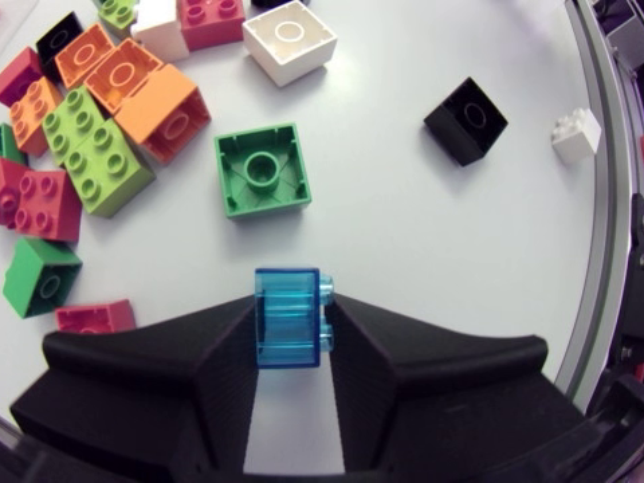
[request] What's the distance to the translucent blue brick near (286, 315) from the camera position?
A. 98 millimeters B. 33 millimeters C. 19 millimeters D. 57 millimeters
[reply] A. 98 millimeters
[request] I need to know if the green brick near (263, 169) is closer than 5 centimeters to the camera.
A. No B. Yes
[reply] A. No
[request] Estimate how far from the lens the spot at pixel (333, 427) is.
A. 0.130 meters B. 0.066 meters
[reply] A. 0.130 meters
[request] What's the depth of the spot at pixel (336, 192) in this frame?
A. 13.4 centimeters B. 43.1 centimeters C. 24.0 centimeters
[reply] A. 13.4 centimeters
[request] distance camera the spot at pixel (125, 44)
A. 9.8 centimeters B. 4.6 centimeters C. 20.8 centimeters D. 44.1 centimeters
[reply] A. 9.8 centimeters
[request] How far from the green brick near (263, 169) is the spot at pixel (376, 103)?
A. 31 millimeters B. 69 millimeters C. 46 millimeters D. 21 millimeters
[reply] B. 69 millimeters
